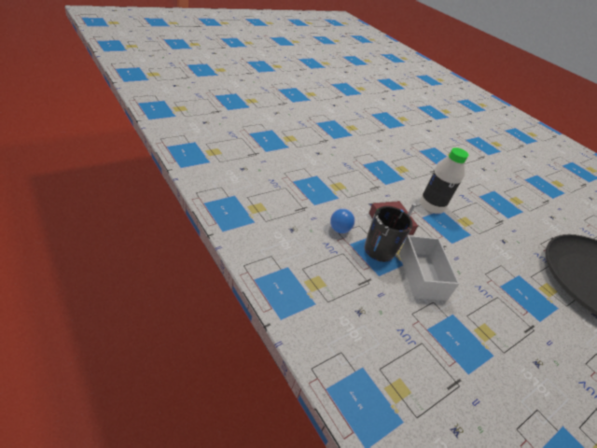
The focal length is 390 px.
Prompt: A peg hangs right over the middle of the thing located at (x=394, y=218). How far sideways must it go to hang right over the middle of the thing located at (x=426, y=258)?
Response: roughly 3 in

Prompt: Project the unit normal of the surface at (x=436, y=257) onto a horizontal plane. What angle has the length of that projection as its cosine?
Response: roughly 1 degree

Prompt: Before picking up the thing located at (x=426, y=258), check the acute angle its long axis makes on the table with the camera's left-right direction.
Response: roughly 87 degrees

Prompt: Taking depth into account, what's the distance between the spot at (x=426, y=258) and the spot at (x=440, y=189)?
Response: roughly 5 in

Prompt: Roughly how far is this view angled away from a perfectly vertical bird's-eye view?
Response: roughly 48 degrees

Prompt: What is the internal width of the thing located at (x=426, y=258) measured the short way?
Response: roughly 2 in

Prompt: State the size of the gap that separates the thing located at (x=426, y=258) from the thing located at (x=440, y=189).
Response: roughly 5 in

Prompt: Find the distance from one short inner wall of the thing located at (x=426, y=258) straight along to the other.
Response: roughly 3 in

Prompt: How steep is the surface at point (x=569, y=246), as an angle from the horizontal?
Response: roughly 25 degrees

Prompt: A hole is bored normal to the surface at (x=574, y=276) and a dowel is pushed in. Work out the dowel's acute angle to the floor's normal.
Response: roughly 0 degrees

